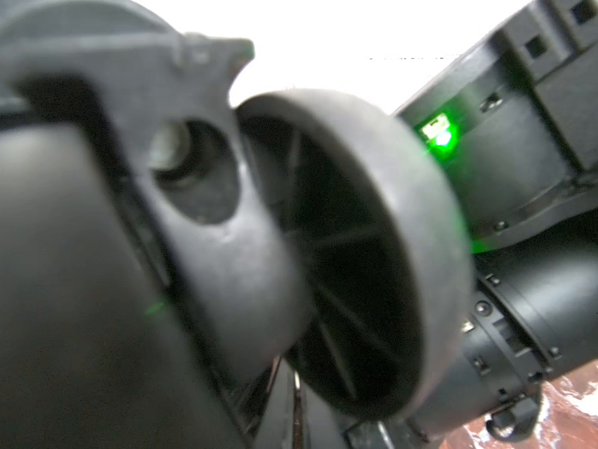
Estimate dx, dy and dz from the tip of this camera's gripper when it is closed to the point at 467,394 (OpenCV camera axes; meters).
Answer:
(0.065, 0.010, 0.002)

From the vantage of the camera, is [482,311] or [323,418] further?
[482,311]

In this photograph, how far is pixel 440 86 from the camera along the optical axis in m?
0.073

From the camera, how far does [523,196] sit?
7.6cm

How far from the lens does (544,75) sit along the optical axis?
0.218 feet

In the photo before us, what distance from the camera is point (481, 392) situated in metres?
0.095

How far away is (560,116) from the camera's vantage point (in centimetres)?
6.8

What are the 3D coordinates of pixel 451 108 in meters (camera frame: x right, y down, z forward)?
(0.045, -0.032, 0.074)

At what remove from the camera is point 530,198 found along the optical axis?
0.075m

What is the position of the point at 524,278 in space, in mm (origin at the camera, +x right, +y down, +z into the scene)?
(81, 18, 91)

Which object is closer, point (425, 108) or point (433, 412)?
point (425, 108)

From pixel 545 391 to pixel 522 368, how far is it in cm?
15.8

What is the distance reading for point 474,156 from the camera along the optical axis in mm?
76

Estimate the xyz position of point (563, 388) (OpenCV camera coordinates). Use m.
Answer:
(0.198, 0.115, 0.189)

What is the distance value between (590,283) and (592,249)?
11 millimetres

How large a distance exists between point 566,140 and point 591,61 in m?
0.018

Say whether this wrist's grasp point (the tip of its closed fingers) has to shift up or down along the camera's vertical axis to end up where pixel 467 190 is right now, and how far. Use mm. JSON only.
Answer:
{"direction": "up", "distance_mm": 61}

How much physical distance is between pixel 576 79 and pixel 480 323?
0.248 feet

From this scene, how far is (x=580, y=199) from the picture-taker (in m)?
0.072

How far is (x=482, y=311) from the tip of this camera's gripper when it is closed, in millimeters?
74

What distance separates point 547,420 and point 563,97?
0.704 feet

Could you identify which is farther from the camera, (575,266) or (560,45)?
(575,266)

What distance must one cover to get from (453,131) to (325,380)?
7.9 cm

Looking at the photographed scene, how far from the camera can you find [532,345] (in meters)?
0.088
